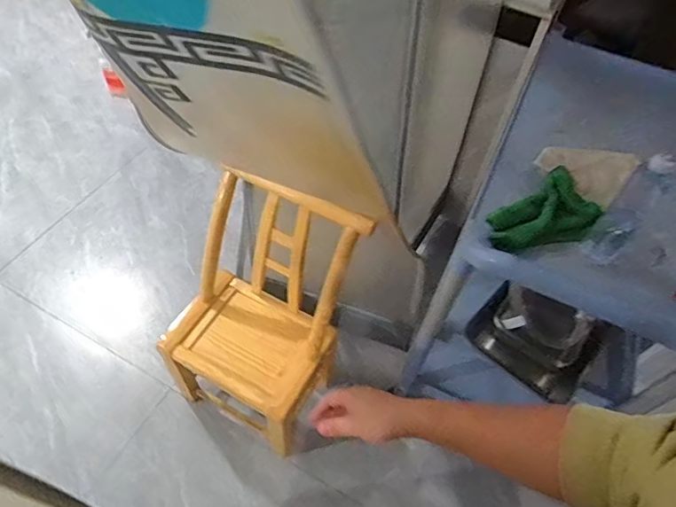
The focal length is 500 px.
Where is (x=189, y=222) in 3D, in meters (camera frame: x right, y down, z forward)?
(-0.613, -0.130, 2.072)

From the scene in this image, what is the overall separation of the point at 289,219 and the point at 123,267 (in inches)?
38.94

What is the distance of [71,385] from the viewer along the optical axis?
1.600m

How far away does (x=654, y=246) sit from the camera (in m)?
1.140

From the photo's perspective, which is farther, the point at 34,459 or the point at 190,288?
the point at 190,288

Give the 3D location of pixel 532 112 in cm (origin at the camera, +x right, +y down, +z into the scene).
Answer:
(52.5, -38.2, 135.4)

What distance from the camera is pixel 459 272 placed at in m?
1.177

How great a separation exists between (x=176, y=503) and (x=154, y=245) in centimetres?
94.1

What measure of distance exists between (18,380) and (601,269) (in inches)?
67.29

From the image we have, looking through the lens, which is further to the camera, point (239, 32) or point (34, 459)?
point (34, 459)

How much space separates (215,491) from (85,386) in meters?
0.542

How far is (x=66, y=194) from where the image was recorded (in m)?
2.084

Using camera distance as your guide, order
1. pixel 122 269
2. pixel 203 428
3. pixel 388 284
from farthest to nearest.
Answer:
1. pixel 122 269
2. pixel 203 428
3. pixel 388 284

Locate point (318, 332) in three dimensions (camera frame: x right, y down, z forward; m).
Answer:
(-0.049, 0.204, 1.288)

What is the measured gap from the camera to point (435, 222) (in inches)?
82.04

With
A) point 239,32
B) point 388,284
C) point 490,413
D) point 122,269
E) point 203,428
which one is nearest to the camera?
point 239,32

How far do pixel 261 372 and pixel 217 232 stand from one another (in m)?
0.378

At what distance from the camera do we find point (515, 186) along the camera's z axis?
3.809ft

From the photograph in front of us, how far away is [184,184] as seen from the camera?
2196 millimetres

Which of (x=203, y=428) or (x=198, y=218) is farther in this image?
(x=198, y=218)

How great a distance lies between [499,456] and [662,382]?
0.834m

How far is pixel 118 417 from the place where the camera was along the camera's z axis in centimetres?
156.1

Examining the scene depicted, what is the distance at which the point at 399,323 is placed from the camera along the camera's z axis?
1.443 metres
